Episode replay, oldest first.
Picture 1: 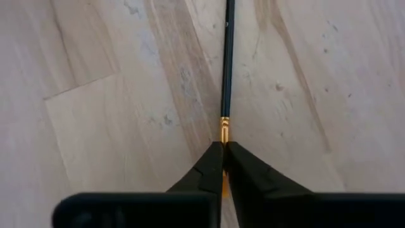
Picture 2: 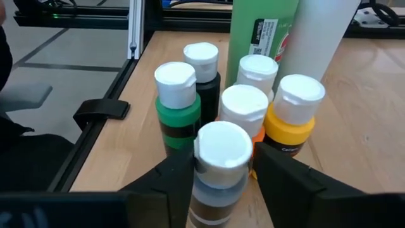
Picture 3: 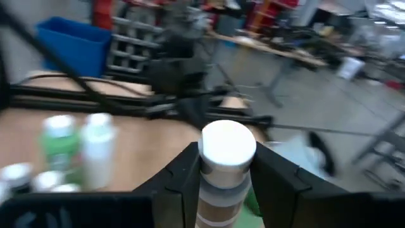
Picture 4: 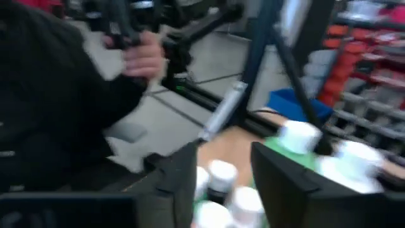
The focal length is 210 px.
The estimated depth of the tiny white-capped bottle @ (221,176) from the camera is 20.8 cm.
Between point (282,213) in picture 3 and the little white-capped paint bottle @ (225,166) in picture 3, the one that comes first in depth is point (282,213) in picture 3.
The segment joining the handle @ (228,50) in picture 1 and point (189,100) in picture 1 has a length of 2.5 cm.
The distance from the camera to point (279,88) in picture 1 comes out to 8.0 cm.
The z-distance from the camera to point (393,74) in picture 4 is 154.9 cm.
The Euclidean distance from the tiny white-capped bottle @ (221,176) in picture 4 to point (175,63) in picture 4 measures 44.4 cm.
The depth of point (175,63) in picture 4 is 58.7 cm.
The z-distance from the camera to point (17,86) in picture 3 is 50.1 cm.
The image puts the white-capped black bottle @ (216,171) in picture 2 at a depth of 8.9 cm.
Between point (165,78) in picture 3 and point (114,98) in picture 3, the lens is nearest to point (165,78) in picture 3.
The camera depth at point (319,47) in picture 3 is 281.6 cm.
